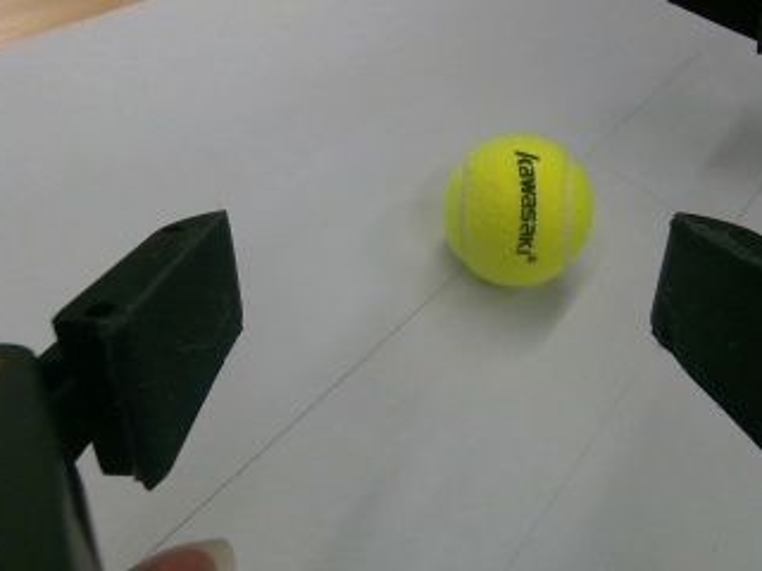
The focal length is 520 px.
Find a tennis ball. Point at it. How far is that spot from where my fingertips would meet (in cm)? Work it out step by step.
Where the fingertips would meet: pixel (437, 263), depth ≈ 10.8 cm
Tennis ball: pixel (517, 208), depth ≈ 20.4 cm
Ahead = object depth - fingertip depth = 20.4 - 10.8 = 9.6 cm
Right of the fingertips ≈ 3.6 cm
Down from the fingertips ≈ -2.6 cm
Distance = sqrt(ahead^2 + right^2 + down^2) = sqrt(9.6^2 + 3.6^2 + (-2.6)^2) = 10.6 cm
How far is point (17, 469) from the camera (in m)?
0.050
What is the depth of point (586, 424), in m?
0.214
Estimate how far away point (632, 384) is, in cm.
22.9
